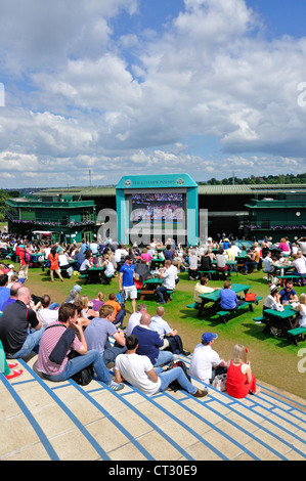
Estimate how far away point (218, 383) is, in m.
6.03
